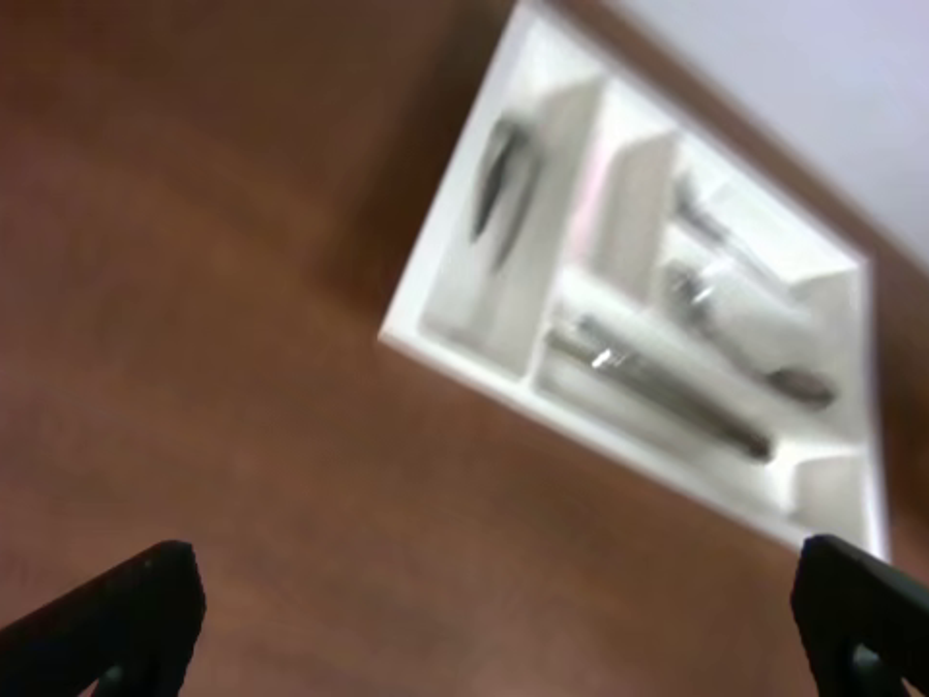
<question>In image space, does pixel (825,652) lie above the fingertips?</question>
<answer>No.</answer>
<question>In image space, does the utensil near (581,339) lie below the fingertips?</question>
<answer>No.</answer>
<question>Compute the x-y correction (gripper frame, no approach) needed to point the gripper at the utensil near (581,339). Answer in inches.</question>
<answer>Move the gripper 2.2 in right and 4.8 in down.</answer>
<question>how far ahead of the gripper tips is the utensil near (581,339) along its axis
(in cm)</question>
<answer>Approx. 34.0 cm.</answer>
